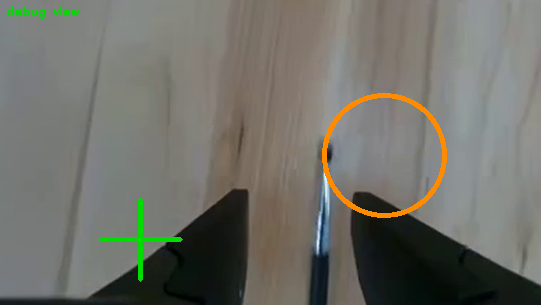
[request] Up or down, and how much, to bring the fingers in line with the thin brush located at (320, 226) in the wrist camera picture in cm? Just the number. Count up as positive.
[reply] -3.3
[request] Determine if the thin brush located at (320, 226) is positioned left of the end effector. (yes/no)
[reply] No
